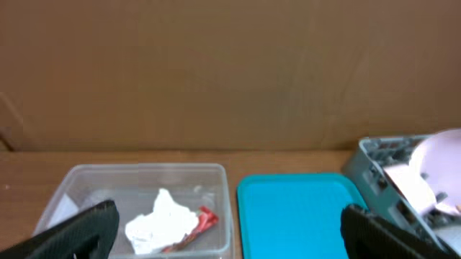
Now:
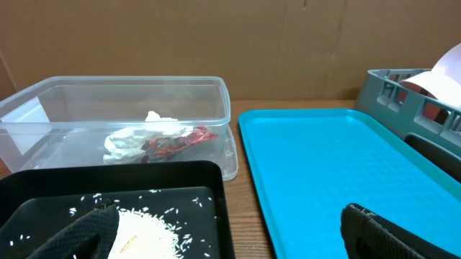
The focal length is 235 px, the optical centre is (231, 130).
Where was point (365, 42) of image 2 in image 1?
[363, 110]
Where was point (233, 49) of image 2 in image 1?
[236, 114]
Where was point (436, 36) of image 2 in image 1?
[433, 106]
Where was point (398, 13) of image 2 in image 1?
[399, 88]
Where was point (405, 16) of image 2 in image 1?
[405, 91]
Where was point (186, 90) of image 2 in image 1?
[191, 172]
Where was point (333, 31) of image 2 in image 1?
[334, 101]
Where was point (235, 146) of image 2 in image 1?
[232, 226]
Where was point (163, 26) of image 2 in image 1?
[171, 96]
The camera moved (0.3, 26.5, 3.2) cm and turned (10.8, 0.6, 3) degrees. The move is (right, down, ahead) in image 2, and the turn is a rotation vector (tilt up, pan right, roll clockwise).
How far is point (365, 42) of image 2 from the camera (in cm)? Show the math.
Match in image 1: (363, 110)
Lens distortion: small
Corrected for the turn = (363, 110) rotated by (-10.8, -0.6, -3) degrees = (360, 148)
Parallax in y = 148 - 42 = 106 px
Pixels from centre = 148 - 130 = 18 px
Depth = (focal length * move down - pixels from centre * move ahead) / parallax = (235 * 26.5 - 18 * 3.2) / 106 = (6227.5 - 57.6) / 106 = 6169.9 / 106 = 58.2 cm
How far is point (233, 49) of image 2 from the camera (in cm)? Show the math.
Match in image 1: (236, 114)
Lens distortion: small
Corrected for the turn = (236, 114) rotated by (-10.8, -0.6, -3) degrees = (234, 158)
Parallax in y = 158 - 49 = 109 px
Pixels from centre = 158 - 130 = 28 px
Depth = (focal length * move down - pixels from centre * move ahead) / parallax = (235 * 26.5 - 28 * 3.2) / 109 = (6227.5 - 89.6) / 109 = 6137.9 / 109 = 56.3 cm
